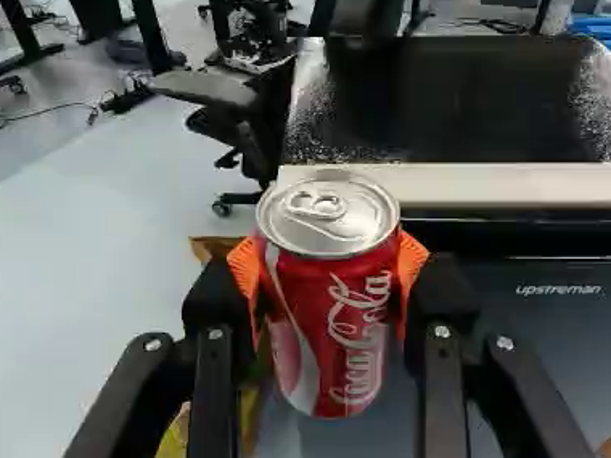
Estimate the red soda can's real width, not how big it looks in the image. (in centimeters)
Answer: 5 centimetres
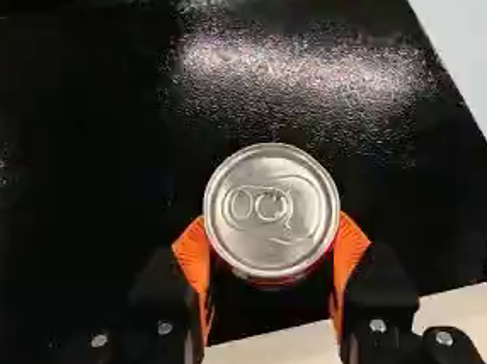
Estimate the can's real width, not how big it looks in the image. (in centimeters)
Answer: 6 centimetres
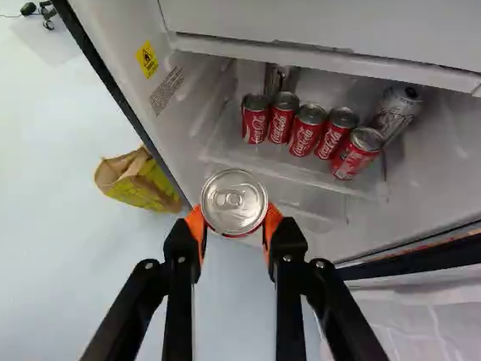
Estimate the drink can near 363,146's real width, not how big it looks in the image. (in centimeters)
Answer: 5 centimetres
